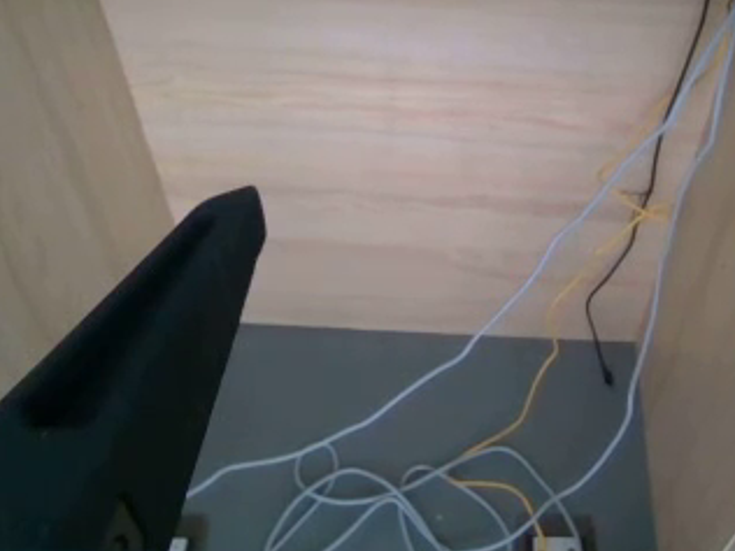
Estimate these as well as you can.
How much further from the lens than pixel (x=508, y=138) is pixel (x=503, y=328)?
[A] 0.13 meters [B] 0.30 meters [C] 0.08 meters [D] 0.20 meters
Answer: [B] 0.30 meters
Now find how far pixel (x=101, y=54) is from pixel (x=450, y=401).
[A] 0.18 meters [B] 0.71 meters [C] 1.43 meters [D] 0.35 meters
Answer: [B] 0.71 meters
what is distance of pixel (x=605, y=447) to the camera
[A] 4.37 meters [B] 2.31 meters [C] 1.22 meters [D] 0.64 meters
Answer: [C] 1.22 meters
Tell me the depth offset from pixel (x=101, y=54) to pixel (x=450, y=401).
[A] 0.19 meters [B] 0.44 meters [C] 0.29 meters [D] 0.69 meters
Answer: [C] 0.29 meters
